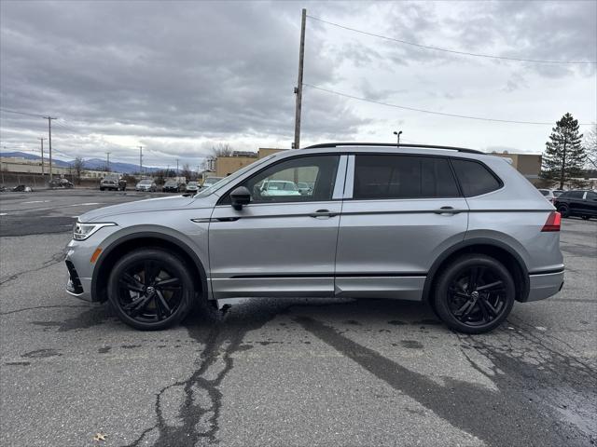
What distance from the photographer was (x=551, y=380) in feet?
10.6

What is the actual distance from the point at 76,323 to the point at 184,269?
139cm

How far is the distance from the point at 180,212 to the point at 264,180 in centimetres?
87

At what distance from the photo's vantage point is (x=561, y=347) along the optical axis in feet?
12.7

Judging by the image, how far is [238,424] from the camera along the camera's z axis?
2572 mm

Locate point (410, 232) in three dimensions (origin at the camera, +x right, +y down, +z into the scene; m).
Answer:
(1.08, 0.09, 3.92)

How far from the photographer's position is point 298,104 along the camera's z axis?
20.2 meters

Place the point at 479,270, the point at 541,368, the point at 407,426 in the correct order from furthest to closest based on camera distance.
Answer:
the point at 479,270 → the point at 541,368 → the point at 407,426

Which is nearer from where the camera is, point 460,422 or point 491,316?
point 460,422

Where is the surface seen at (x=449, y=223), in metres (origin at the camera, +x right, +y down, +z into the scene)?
(1.46, 0.00, 3.95)

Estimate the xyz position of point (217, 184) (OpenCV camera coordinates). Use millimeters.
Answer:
(-809, -388, 4090)

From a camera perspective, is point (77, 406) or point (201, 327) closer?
point (77, 406)

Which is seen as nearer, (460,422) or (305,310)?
(460,422)

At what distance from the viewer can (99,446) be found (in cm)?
234

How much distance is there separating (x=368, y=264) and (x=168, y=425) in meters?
2.22

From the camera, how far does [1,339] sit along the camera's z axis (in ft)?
12.4

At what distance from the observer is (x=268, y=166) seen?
13.1 ft

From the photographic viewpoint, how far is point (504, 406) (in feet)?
9.32

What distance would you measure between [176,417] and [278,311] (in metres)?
2.17

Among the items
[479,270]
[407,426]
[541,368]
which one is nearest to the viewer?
[407,426]

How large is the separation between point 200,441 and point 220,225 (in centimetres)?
193

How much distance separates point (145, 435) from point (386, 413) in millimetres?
1531

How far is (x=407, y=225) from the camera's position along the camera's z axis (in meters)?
3.91
